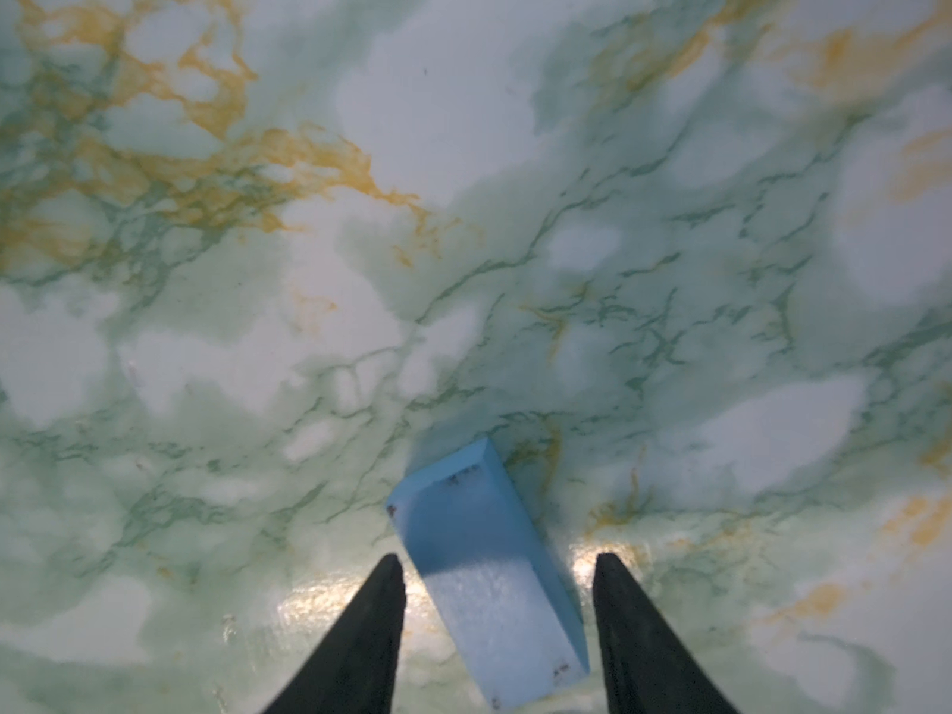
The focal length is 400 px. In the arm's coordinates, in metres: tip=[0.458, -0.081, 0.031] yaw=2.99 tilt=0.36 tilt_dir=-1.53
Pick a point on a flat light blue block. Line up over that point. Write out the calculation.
Flat light blue block: at (470, 513)
Going straight down, the gripper lands at: (491, 577)
Error right in the image ≈ -0.004 m
Error up in the image ≈ 0.016 m
Image right, in the arm's axes = (cos(yaw), sin(yaw)) = (cos(2.99), sin(2.99)) = (-0.989, 0.151)
Image up, in the arm's axes = (-sin(yaw), cos(yaw)) = (-0.151, -0.989)
Move = error right * image right + error up * image up = -0.004 * (-0.989, 0.151) + 0.016 * (-0.151, -0.989) = (0.002, -0.016) m
New position = tip + move = (0.458, -0.081) + (0.002, -0.016) = (0.460, -0.097) m
Length of the move = sqrt(0.002^2 + (-0.016)^2) = 0.016 m
Lined up before the move (within 0.02 m)? 0.016 < 0.02, so yes
